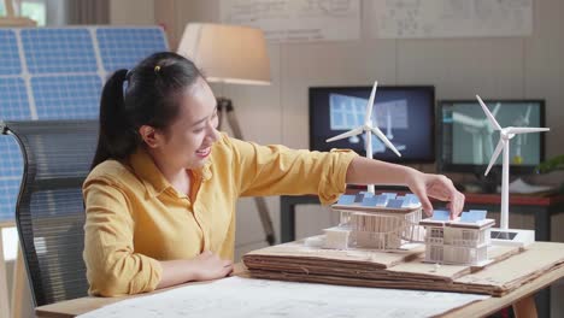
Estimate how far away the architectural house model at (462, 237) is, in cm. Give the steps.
Edge pixels: (420, 223), (495, 223)
Real size ≈ 14.0 cm
Apparent size = 495 - 420 = 75 px
Focal length ≈ 1000 px
Distance from the camera = focal length · real size / apparent size = 1000 · 14.0 / 75 = 186.7 cm
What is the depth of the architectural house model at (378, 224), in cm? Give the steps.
Edge pixels: (332, 207), (421, 207)
Real size ≈ 18.0 cm
Apparent size = 421 - 332 = 89 px
Distance from the camera = focal length · real size / apparent size = 1000 · 18.0 / 89 = 202.2 cm
